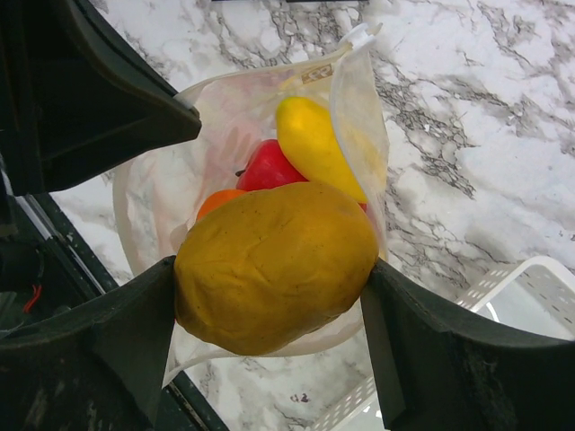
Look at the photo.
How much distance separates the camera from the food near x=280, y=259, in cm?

Roughly 11.1 cm

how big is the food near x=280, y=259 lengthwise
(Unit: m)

Roughly 0.077 m

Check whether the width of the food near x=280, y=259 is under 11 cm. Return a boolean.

True

